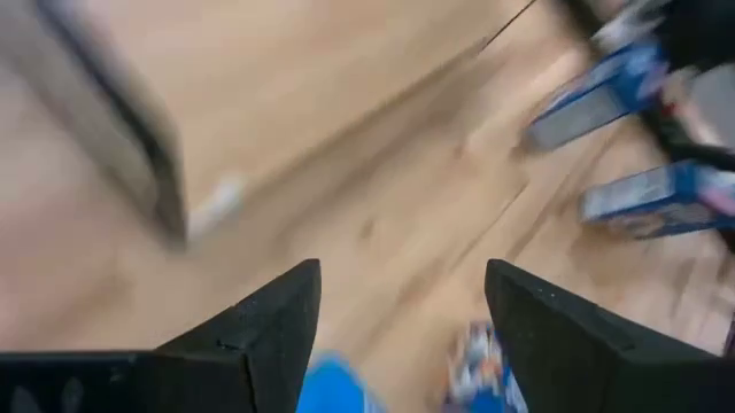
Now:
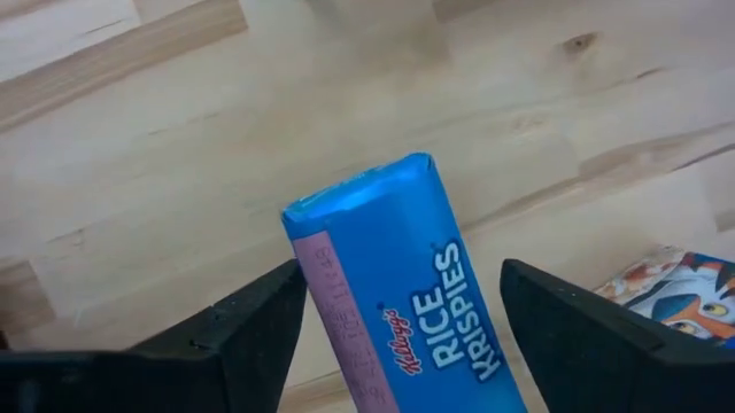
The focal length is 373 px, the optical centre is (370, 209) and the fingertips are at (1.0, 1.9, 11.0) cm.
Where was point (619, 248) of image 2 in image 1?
[439, 331]
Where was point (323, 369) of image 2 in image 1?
out of view
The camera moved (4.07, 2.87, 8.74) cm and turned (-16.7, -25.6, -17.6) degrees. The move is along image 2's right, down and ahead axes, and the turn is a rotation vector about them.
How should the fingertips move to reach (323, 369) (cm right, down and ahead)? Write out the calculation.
Same point in image 1: out of view, so can't triangulate
Depth by eye ≈ 21.8 cm
Right of the camera = (x - centre x) · depth / focal length = (323 - 370) · 21.8 / 373 = -2.7 cm
Down from the camera = (y - centre y) · depth / focal length = (369 - 209) · 21.8 / 373 = 9.4 cm
From the fingertips = (right, down, depth) - fingertips = (-2.7, 9.4, 21.8) - (1.0, 1.9, 11.0) = (-3.7, 7.5, 10.8) cm
If I closed now, would that point be between the fingertips? no
